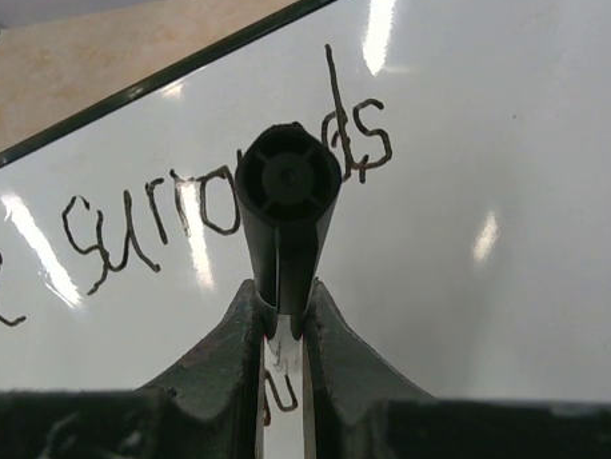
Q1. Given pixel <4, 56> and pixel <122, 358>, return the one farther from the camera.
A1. pixel <4, 56>

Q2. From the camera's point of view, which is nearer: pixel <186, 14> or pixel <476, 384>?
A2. pixel <476, 384>

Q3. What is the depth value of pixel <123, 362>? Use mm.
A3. around 234 mm

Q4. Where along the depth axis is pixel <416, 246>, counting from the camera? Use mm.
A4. around 200 mm

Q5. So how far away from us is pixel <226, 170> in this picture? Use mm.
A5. around 206 mm

